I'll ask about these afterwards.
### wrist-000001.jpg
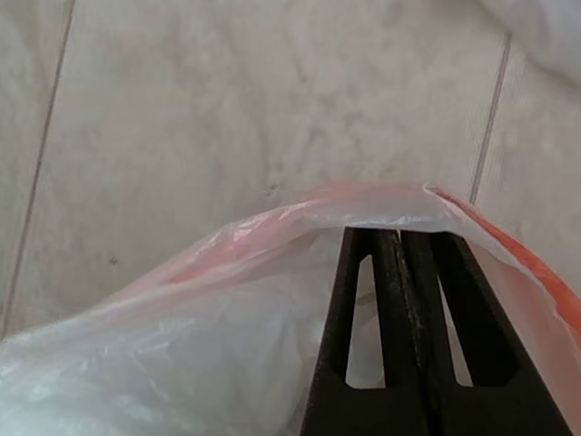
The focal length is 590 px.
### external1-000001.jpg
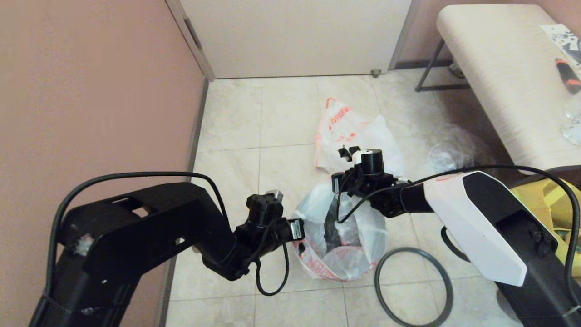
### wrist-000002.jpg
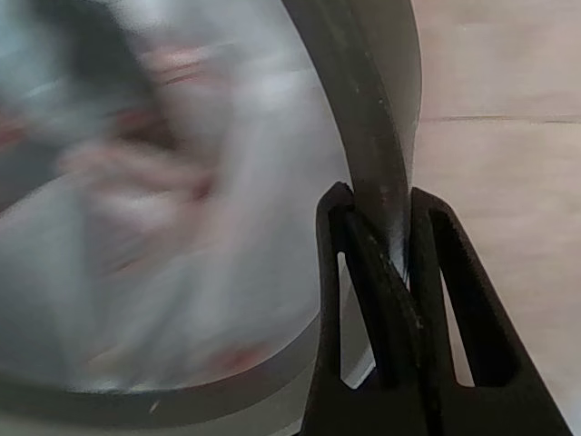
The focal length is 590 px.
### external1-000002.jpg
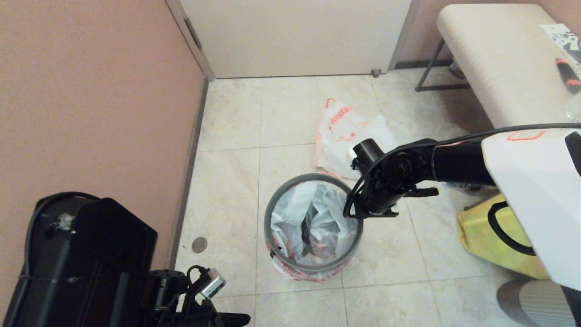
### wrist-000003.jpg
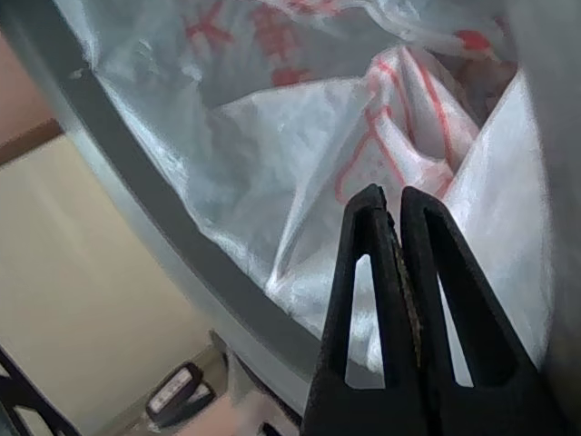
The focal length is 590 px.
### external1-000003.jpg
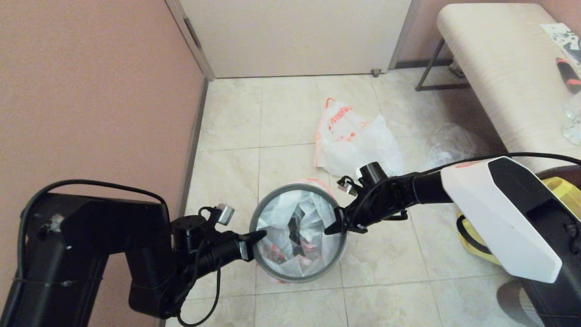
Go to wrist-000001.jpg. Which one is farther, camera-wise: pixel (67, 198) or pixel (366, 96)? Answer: Pixel (67, 198).
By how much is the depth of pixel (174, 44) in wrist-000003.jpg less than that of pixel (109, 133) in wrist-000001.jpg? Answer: 0.193 metres.
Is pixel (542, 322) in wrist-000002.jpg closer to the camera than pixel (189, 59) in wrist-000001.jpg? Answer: No.
